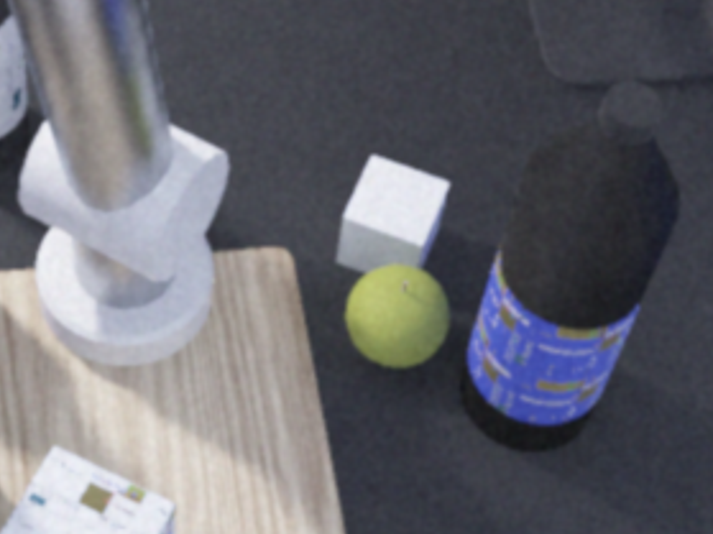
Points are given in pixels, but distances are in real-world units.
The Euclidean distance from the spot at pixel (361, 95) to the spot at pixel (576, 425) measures 31cm.
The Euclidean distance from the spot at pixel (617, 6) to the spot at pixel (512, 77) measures 11cm.
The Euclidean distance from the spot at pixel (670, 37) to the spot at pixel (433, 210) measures 28cm.
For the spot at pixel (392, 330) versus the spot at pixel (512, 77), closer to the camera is the spot at pixel (392, 330).
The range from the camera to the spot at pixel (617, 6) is 137cm.
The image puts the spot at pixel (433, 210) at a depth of 119cm.
